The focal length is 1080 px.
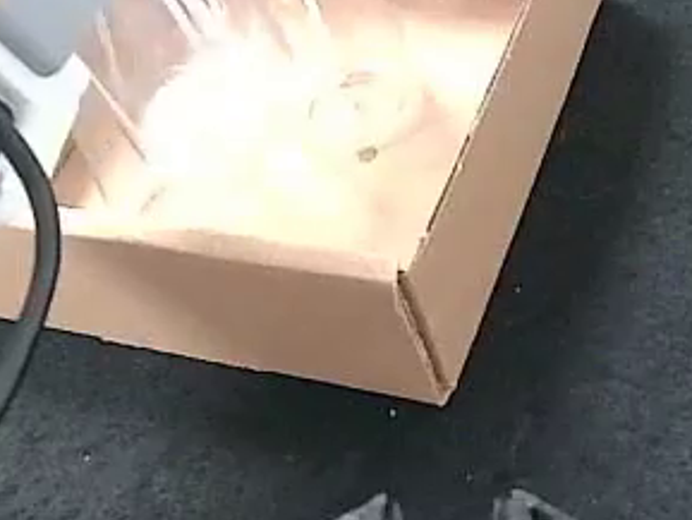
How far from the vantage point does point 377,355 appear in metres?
0.247

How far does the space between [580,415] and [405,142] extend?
0.336 ft

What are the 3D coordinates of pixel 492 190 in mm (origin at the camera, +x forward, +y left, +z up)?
(261, -35, 17)

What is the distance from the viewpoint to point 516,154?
27.3 centimetres

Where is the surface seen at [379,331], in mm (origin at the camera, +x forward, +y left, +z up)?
(239, -7, -16)

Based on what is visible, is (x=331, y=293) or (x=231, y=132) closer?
(x=331, y=293)

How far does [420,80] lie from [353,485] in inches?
5.07

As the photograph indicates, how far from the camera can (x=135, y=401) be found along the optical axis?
28.0 centimetres

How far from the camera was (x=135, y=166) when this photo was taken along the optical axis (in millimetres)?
331

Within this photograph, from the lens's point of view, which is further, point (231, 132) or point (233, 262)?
point (231, 132)

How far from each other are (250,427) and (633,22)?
15.8cm

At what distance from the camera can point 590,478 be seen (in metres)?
0.233

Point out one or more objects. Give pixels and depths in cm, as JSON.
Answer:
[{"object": "box", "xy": [494, 156], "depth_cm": 26.0}]

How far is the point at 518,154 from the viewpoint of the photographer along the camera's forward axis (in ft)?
0.895

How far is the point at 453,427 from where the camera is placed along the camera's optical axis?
25.0 centimetres

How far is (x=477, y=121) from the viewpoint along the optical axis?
24.9 centimetres

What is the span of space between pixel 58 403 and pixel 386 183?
0.104m
